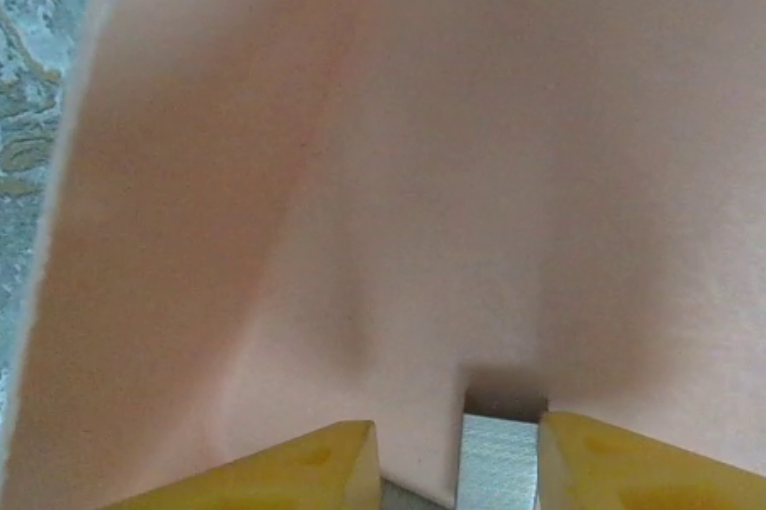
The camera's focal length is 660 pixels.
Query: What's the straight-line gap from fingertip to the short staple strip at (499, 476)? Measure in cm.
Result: About 1.2 cm from the short staple strip at (499, 476).
